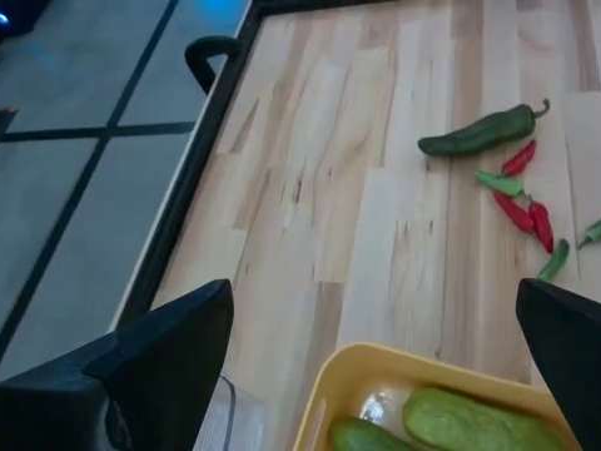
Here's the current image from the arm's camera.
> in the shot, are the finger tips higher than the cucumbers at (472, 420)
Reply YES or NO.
YES
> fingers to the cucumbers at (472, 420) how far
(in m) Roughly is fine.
about 0.25 m
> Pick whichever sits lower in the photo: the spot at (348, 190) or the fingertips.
the fingertips
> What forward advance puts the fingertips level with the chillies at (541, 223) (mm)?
about 279 mm
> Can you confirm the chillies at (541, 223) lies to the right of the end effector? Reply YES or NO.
YES
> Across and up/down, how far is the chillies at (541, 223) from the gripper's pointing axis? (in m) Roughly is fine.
right 0.19 m and down 0.07 m
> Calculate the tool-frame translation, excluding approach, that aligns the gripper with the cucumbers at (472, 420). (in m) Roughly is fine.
right 0.09 m and down 0.18 m
